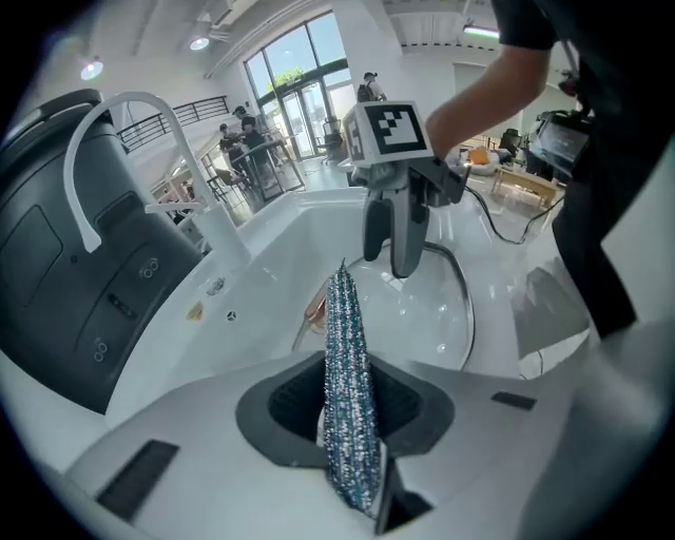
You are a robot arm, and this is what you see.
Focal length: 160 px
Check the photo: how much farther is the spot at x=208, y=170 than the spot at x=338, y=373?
About 2.74 meters further away.
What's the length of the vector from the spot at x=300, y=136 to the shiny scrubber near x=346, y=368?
I get 6.00 meters.
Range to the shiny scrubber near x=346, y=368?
It's roughly 0.08 meters from the lens.
